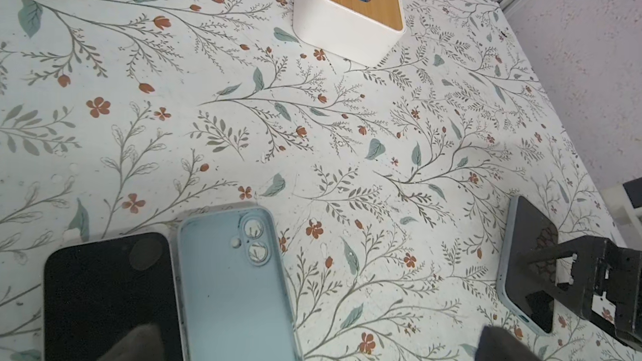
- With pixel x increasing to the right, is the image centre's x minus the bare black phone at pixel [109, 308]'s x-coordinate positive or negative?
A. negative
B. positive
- B
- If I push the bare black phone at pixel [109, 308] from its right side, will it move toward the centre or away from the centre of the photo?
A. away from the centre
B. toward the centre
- A
